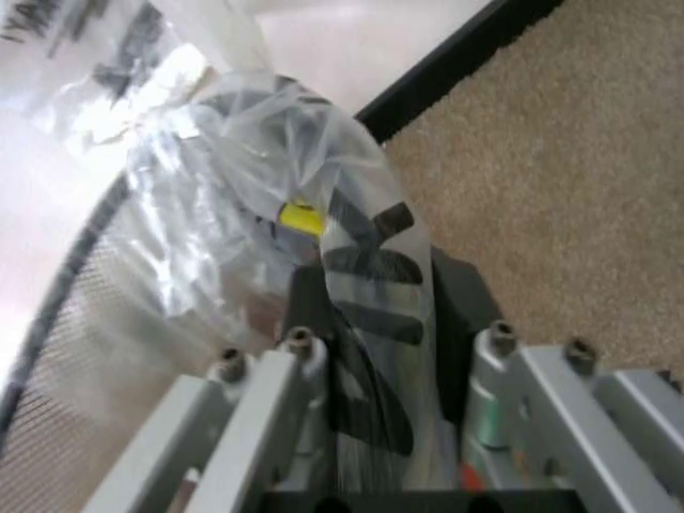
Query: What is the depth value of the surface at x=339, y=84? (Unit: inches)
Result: Depth: 15.2 inches.
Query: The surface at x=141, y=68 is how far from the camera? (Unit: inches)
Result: About 12.7 inches from the camera.
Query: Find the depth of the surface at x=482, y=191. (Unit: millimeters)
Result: That's 387 millimeters.
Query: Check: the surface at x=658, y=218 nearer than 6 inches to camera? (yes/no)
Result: No
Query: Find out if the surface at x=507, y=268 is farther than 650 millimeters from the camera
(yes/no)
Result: No
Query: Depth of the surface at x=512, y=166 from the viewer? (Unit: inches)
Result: It's roughly 15.0 inches from the lens.
